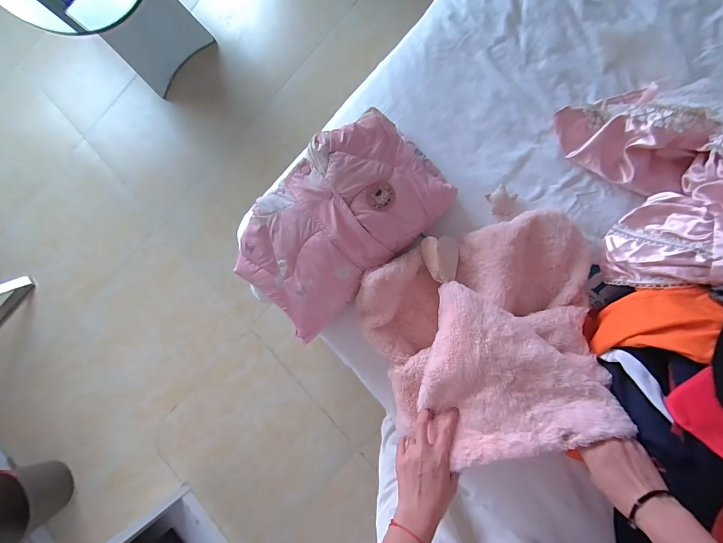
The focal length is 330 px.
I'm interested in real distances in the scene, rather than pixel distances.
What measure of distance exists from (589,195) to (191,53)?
56.22 inches

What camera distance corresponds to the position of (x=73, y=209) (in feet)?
4.396

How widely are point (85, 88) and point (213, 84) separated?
0.555 m

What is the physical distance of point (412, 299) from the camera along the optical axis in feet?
1.997

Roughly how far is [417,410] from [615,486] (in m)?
0.270

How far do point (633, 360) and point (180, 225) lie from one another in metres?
1.418

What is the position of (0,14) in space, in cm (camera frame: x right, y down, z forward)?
(-134.2, -95.5, 122.0)

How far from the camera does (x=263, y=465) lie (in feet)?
4.061

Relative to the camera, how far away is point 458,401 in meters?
0.518

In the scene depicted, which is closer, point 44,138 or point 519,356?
point 519,356

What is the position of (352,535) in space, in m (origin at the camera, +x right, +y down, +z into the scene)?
(-0.030, 0.891, 1.109)

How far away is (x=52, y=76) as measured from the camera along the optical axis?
131.3 cm

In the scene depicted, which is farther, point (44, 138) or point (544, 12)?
point (44, 138)

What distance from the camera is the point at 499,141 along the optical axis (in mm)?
634

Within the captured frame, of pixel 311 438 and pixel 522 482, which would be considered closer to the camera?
pixel 522 482

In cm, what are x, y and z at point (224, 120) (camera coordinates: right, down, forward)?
(-54.2, -60.1, 130.3)

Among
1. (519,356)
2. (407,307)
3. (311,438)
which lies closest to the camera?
(519,356)

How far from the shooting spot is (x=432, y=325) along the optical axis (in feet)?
2.005

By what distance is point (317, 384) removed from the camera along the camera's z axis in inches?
47.40

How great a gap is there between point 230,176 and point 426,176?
1.037m

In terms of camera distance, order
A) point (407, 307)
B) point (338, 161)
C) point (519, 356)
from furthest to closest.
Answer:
point (407, 307) > point (338, 161) > point (519, 356)

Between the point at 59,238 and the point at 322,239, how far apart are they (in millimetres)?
1399

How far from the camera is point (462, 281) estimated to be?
0.594 m
